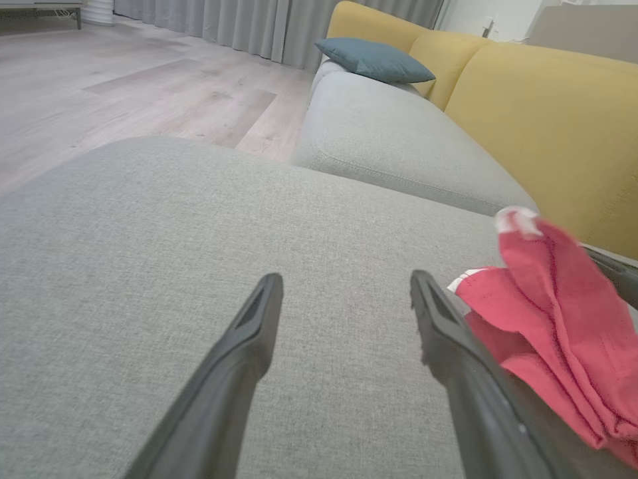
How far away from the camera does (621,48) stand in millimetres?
970

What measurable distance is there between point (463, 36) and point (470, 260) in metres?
1.833

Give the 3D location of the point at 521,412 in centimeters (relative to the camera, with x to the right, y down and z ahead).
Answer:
(3.8, 3.3, 5.6)

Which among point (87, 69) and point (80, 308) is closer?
point (80, 308)

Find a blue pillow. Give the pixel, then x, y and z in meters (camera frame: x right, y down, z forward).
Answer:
[373, 59], at (0.265, -0.866, 1.571)

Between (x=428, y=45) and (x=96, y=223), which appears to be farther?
(x=428, y=45)

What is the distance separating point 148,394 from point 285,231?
16.7 centimetres

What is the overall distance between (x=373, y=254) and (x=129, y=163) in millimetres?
274

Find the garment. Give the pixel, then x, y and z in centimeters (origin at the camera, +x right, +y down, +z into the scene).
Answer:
(557, 332), at (14.3, 5.6, 18.0)

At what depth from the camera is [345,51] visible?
160.9cm

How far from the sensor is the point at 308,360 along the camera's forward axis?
19.8cm

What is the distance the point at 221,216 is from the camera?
300 mm

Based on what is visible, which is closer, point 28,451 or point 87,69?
point 28,451

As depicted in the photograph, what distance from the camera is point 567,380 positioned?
0.525 feet

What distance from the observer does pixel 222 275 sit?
23.9 centimetres

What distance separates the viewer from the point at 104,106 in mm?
1404

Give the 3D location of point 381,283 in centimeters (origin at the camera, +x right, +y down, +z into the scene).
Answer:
(5.2, 3.6, 26.7)

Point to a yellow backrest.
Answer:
(583, 133)

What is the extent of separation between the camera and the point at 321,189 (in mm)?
400

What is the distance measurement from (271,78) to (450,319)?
117.98 inches
